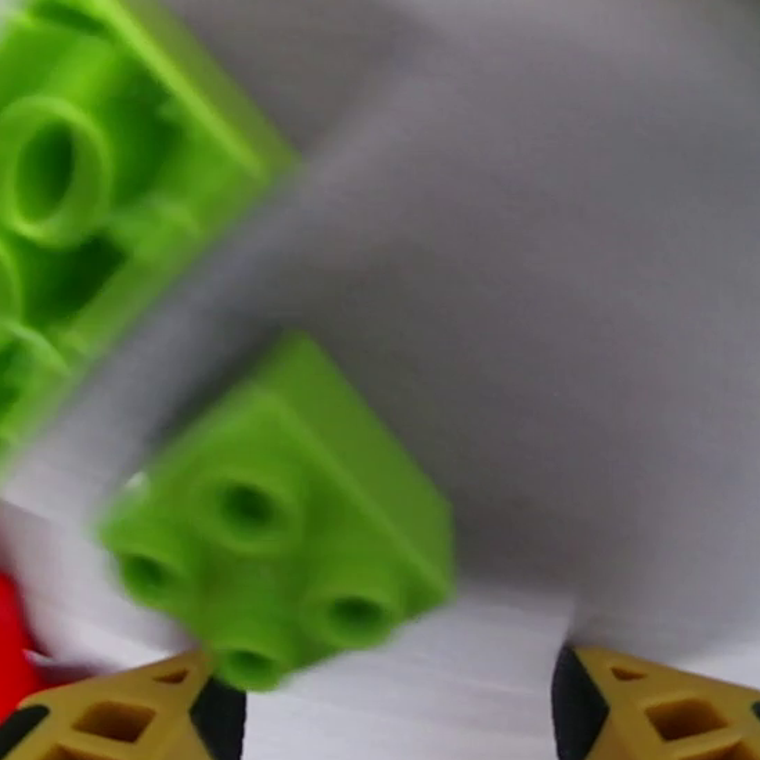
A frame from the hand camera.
Taking error as where the robot ended minus where it should be, in image x increasing rightward: if it should be at the small green brick at (288,533) but ended at the larger overturned green brick at (25,270), is the error positive or negative?
A) positive
B) negative
B)
Which side edge of the image is the small green brick at (288,533) not nearer to than the larger overturned green brick at (25,270), right or left?
A) right
B) left
B)
For a loop over y counting down from height-1 in top-left-origin pixel coordinates, which is reached first, the small green brick at (288,533) or the larger overturned green brick at (25,270)?
A) the small green brick
B) the larger overturned green brick
A)
